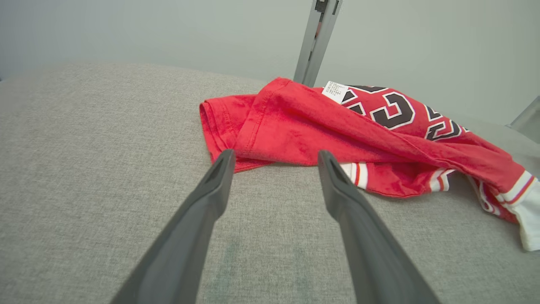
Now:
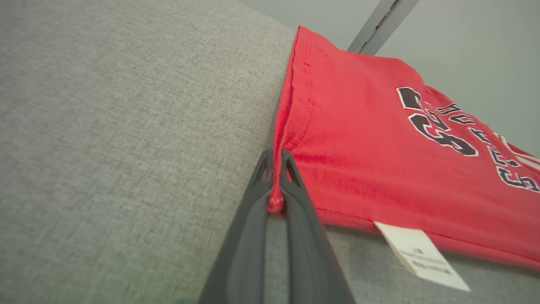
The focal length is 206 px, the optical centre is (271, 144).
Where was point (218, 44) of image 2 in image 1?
[169, 109]
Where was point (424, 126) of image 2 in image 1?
hidden
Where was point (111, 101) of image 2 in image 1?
[104, 163]
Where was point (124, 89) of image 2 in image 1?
[110, 155]
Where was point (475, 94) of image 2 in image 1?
[415, 76]
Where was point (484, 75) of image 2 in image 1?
[415, 59]
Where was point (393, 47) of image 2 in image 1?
[330, 60]
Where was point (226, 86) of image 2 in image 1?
[176, 135]
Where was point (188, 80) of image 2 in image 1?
[150, 138]
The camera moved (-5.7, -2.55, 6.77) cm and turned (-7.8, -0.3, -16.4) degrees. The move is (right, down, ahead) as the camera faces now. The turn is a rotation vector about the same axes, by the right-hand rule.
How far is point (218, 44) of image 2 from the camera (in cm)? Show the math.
Same point in image 1: (169, 109)
Lens distortion: small
Corrected for the turn = (169, 109) rotated by (7.8, 0.3, 16.4) degrees = (185, 51)
Shift in x = 185 - 218 = -33 px
Pixels from centre = 185 - 271 = -86 px
Depth = (focal length × move right - pixels from centre × move ahead) / shift = (206 × (-5.7) - (-86) × 6.77) / (-33) = (-1174.2 - (-582.22)) / (-33) = -591.98 / (-33) = 17.9 cm
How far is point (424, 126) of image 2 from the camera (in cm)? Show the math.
Same point in image 1: hidden, so can't triangulate
Depth ≈ 20.0 cm
